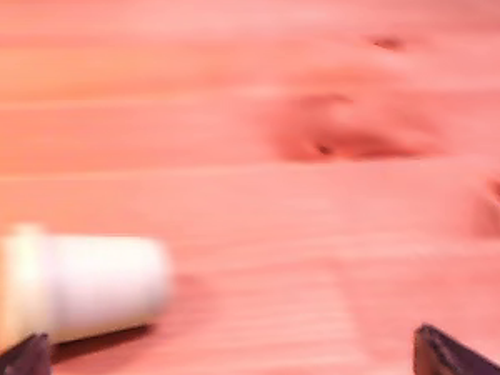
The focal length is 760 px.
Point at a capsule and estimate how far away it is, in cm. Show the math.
Position in the image: (82, 285)
Endpoints: (81, 235), (81, 339)
Size in pixels = 339 − 235 = 104 px
Real size ≈ 2.8 cm
Distance = focal length × real size / size in pixels = 760 × 2.8 / 104 = 20.5 cm
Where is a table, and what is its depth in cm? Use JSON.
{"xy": [360, 45], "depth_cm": 35.9}
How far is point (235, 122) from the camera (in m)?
0.31
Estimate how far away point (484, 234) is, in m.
0.26
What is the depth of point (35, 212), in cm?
26.0
